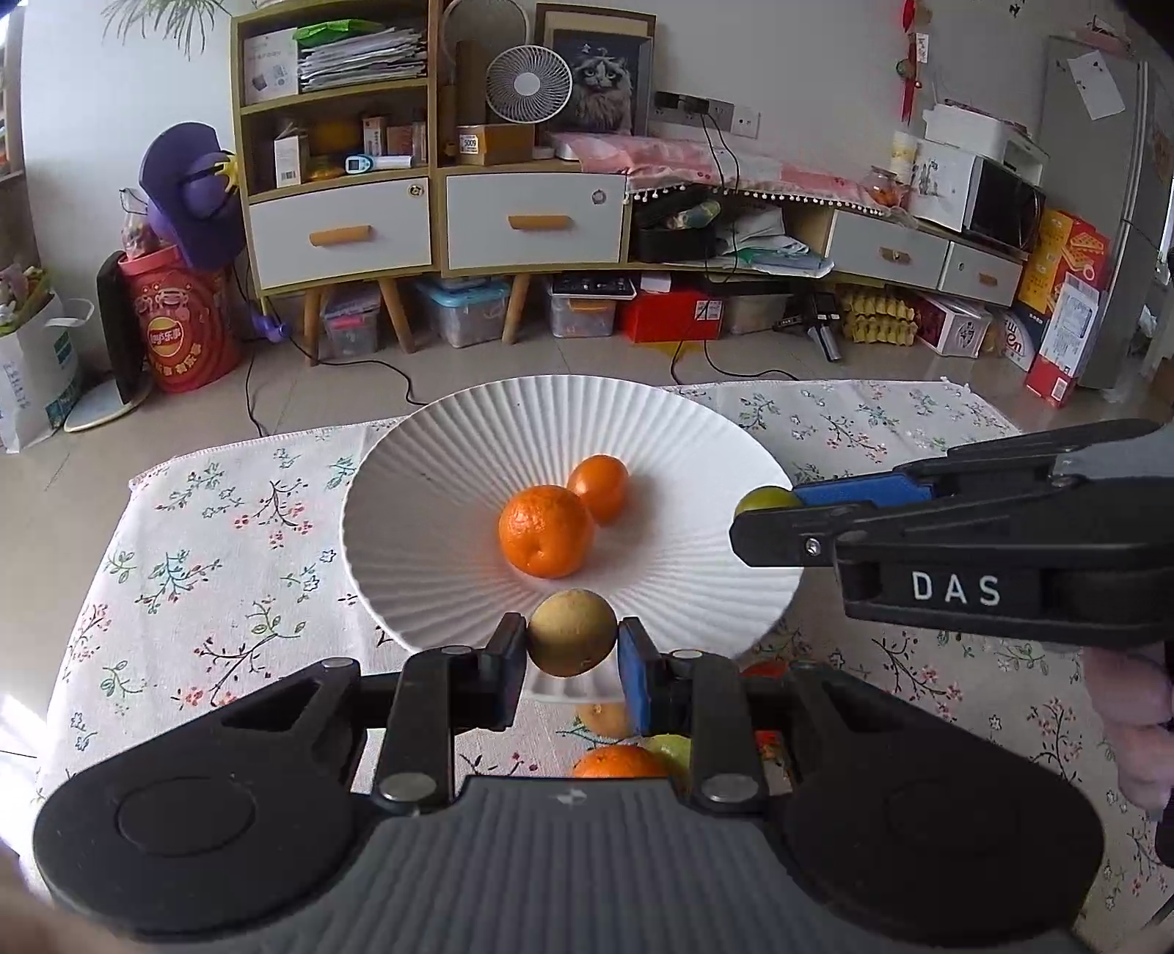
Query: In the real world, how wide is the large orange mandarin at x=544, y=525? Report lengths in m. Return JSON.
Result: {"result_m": 0.041}
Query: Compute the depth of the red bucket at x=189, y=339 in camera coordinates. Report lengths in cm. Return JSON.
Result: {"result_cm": 93.8}
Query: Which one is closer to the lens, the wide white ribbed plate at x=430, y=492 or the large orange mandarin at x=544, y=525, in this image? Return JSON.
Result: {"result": "large orange mandarin"}
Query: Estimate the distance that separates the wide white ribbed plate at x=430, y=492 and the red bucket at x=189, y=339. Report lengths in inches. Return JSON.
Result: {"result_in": 42.4}
